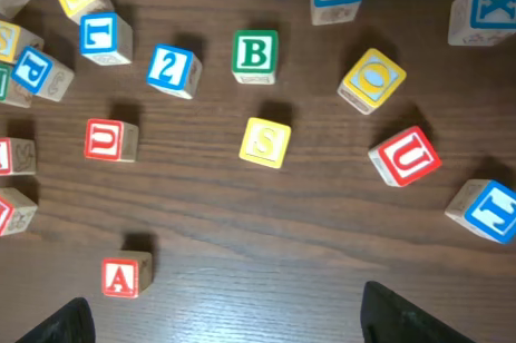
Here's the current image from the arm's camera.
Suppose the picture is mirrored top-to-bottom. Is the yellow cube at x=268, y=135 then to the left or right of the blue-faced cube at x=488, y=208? left
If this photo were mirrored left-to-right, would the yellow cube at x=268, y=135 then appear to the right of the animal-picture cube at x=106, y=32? no
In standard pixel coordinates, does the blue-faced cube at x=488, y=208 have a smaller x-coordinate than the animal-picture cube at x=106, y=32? no
